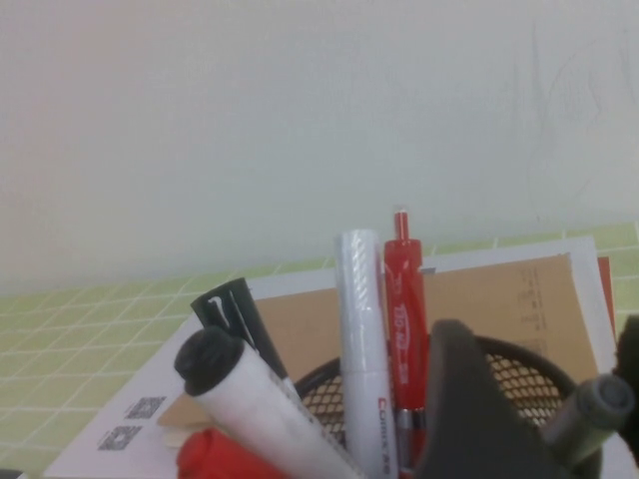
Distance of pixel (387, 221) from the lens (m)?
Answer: 0.524 m
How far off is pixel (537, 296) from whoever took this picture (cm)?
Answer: 34.8 cm
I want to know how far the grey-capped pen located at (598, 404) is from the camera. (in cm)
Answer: 11.8 cm
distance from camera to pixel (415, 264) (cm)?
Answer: 19.1 cm
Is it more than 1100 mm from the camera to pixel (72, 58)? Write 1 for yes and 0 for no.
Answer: 0
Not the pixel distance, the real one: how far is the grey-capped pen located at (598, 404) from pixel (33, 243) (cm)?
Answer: 68.0 cm
